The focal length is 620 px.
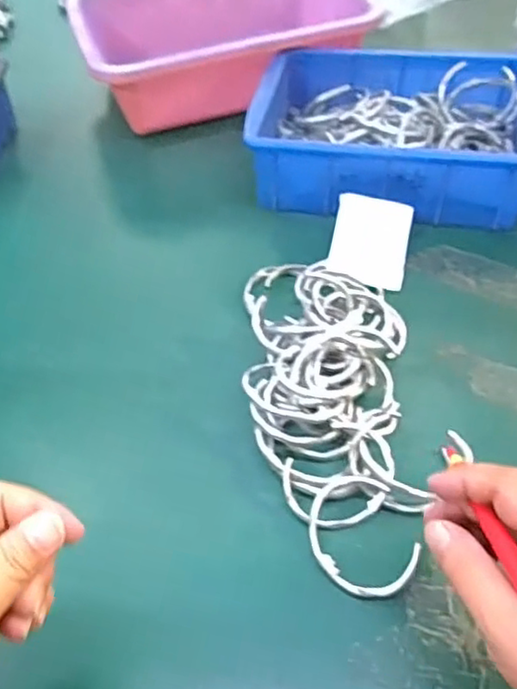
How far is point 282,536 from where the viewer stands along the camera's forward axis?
1.160 feet

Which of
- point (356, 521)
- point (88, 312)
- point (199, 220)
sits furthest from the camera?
point (199, 220)

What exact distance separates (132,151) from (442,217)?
323 mm

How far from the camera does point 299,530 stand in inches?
13.96

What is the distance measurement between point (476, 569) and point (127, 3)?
720mm

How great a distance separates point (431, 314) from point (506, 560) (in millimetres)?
240

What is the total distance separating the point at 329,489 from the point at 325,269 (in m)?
0.192

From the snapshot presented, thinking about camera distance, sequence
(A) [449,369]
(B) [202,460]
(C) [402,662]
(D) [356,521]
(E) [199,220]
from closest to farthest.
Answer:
(C) [402,662], (D) [356,521], (B) [202,460], (A) [449,369], (E) [199,220]

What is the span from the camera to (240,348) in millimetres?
466

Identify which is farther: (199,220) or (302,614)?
(199,220)

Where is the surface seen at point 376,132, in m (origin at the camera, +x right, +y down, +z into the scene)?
(0.098, -0.178, 0.538)

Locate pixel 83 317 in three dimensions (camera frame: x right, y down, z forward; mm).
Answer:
(-142, -22, 497)

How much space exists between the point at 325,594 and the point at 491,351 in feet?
0.710

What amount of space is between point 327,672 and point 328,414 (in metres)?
0.146

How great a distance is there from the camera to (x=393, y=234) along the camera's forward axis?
507 millimetres

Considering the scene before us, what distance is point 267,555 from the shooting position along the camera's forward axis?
1.140 ft

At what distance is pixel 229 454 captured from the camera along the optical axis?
39.9 centimetres

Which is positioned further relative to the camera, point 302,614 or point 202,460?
point 202,460

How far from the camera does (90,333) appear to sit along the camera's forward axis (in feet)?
1.580

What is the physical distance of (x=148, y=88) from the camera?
60.1cm

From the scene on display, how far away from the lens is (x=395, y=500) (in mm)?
369

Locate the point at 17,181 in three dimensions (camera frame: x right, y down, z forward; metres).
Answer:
(-0.243, -0.164, 0.623)
